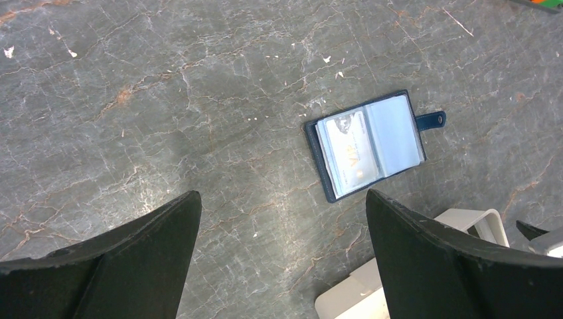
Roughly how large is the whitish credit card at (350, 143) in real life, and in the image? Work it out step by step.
Actual size ≈ 9.2 cm
Endpoints: (343, 115), (361, 186)
Apparent size = sqrt((361 - 343)^2 + (186 - 115)^2) = 73 px
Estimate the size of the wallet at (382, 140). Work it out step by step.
Actual size ≈ 17.7 cm
Endpoints: (316, 164), (445, 118)
Apparent size = sqrt((445 - 316)^2 + (164 - 118)^2) = 137 px
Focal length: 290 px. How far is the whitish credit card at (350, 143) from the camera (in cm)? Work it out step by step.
Depth = focal length * actual size / apparent size = 290 * 9.2 / 73 = 36.5 cm
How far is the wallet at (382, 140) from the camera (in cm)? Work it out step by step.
Depth = focal length * actual size / apparent size = 290 * 17.7 / 137 = 37.5 cm
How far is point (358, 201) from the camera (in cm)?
37.0
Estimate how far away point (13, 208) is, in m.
0.256
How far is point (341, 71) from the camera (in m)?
0.360
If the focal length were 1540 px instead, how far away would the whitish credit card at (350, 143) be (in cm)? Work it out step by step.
Depth = focal length * actual size / apparent size = 1540 * 9.2 / 73 = 194.1 cm
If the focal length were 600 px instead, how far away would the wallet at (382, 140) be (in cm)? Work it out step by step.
Depth = focal length * actual size / apparent size = 600 * 17.7 / 137 = 77.5 cm
